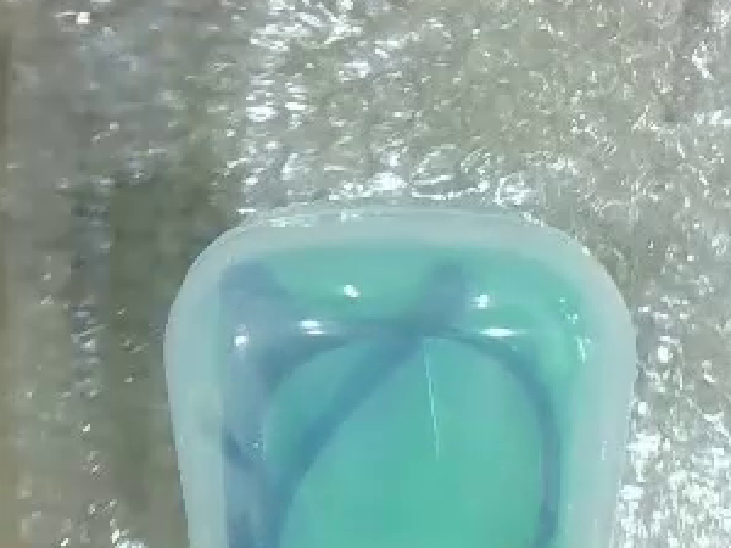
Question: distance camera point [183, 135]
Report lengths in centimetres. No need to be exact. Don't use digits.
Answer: Seventeen centimetres.

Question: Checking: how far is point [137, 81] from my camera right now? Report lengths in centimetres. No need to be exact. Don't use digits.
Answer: Seventeen centimetres.

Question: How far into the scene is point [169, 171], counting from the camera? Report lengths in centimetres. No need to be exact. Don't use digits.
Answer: Eighteen centimetres.

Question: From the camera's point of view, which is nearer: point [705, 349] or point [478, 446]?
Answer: Point [478, 446].

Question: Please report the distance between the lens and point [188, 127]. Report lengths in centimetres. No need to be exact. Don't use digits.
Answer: Seventeen centimetres.

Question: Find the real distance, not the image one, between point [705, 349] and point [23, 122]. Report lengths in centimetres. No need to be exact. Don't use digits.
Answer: Fifteen centimetres.

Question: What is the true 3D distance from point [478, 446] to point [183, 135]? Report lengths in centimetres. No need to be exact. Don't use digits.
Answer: Ten centimetres.

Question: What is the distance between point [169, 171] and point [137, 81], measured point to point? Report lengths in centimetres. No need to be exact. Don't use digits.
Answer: Two centimetres.

